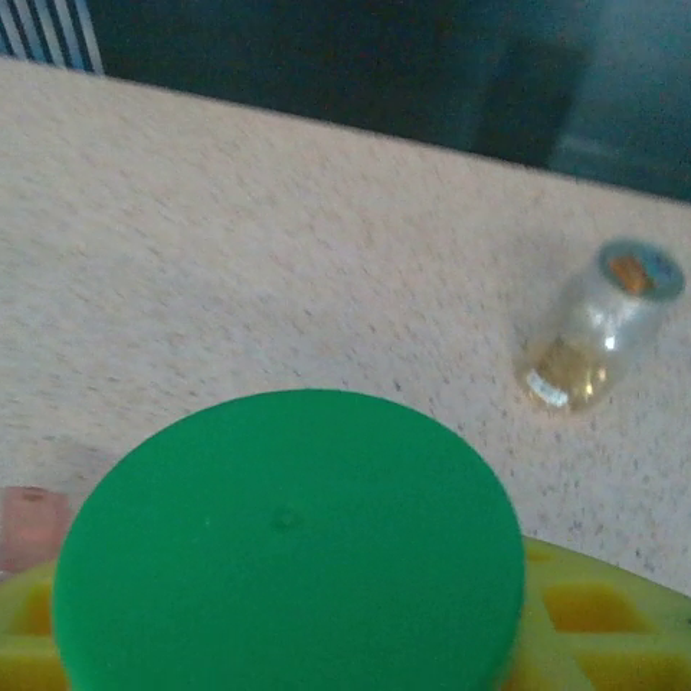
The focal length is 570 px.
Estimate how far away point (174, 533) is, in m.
0.056
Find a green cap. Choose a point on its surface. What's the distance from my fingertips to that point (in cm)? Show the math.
Where the fingertips would meet: pixel (324, 560), depth: about 9.3 cm
Green cap: pixel (303, 540), depth: about 5.5 cm
Forward = object depth - fingertip depth = 5.5 - 9.3 = -3.8 cm
Right of the fingertips: about -0.3 cm
Down from the fingertips: about -1.6 cm
Total distance = sqrt(forward^2 + right^2 + down^2) = sqrt((-3.8)^2 + (-0.3)^2 + (-1.6)^2) = 4.1 cm
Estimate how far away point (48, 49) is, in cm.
46.5
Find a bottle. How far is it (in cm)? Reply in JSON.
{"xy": [609, 310], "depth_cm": 24.9}
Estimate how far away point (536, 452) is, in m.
0.299
